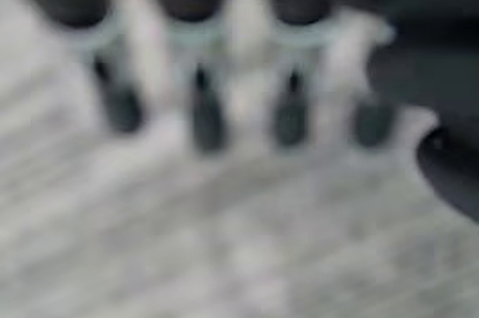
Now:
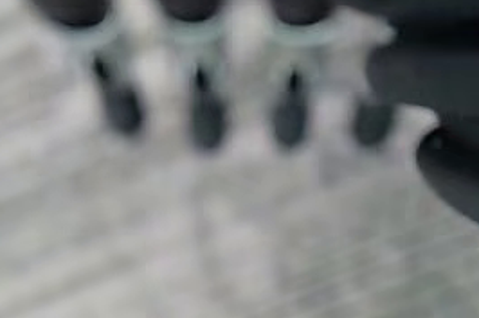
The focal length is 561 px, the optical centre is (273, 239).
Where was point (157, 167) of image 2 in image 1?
[190, 223]
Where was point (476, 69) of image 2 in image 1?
on the gripper
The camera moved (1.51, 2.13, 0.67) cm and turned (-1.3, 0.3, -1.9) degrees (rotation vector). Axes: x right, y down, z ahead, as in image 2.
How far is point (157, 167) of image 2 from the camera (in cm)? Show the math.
Match in image 1: (190, 223)
Lens distortion: small
With the camera's turn undone = (190, 223) rotated by (1.3, -0.3, 1.9) degrees = (188, 207)
Shift in y = 207 − 167 = 40 px
Pixels from centre = 207 − 239 = -32 px
Depth = (focal length × move down − pixels from centre × move ahead) ÷ shift = (561 × 2.13 − (-32) × 0.67) ÷ 40 = (1194.93 − (-21.44)) ÷ 40 = 1216.37 ÷ 40 = 30.4 cm
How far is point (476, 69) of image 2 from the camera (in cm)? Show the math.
Match in image 1: it moves with the camera, so can't triangulate
Depth ≈ 6.8 cm
